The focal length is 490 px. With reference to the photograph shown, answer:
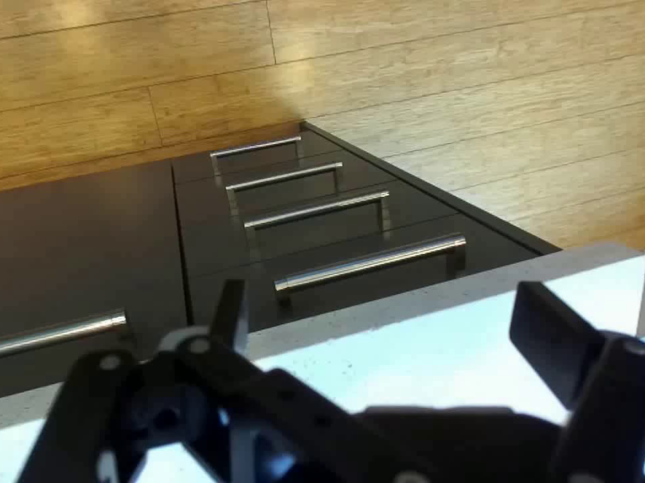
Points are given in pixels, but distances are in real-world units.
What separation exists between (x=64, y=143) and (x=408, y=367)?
97.7cm

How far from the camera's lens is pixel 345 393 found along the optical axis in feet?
1.188

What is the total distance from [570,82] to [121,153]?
3.957 ft

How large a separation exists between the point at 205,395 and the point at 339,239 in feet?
1.455

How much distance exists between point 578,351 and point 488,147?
4.504 ft

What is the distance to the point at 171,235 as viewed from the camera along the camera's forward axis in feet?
1.987

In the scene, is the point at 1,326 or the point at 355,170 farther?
the point at 355,170

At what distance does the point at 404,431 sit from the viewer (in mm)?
91

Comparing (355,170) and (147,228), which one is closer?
(147,228)

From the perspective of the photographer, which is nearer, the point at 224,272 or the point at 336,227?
the point at 224,272

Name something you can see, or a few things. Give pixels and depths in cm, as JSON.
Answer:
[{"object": "top drawer", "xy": [360, 287], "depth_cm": 43.7}]

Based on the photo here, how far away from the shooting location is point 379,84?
4.078 feet

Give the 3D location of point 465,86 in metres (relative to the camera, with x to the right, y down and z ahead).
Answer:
(0.369, -0.405, 1.319)

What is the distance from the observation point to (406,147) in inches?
52.37

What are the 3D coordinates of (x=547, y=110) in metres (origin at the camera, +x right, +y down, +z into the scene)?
(0.623, -0.366, 1.428)

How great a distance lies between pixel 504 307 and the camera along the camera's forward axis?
382 mm

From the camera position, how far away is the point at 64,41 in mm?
983

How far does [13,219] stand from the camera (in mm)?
752
